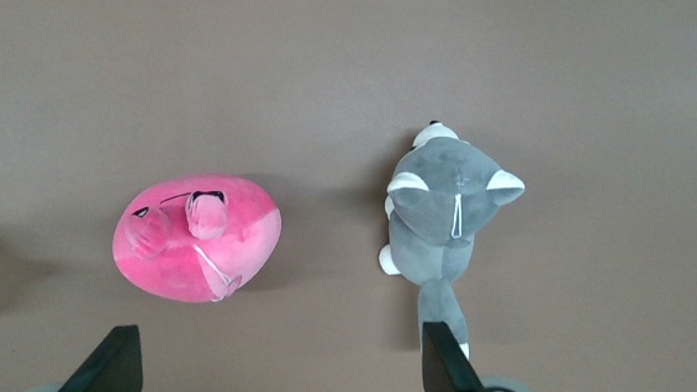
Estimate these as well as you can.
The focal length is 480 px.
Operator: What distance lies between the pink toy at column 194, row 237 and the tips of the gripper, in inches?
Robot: 13.1 inches
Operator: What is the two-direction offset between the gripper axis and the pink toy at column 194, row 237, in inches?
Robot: 4.2 inches left, 2.2 inches down
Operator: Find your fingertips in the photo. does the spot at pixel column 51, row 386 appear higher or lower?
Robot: lower
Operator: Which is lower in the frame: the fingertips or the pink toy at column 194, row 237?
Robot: the fingertips
